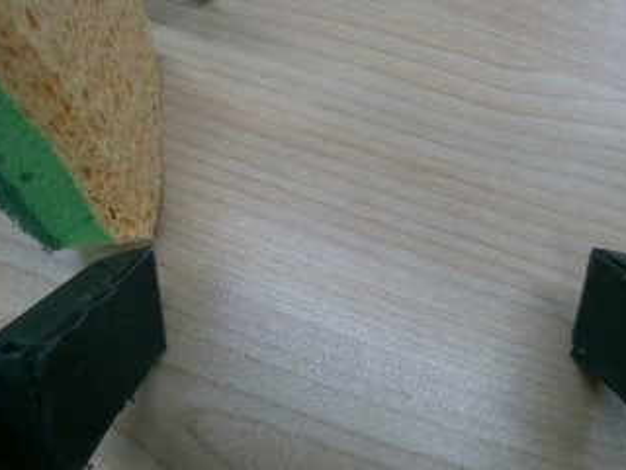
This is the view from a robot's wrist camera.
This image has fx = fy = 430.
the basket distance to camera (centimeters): Basket not found
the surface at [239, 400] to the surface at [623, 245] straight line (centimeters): 10
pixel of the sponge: [44, 108]
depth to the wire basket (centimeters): Not found
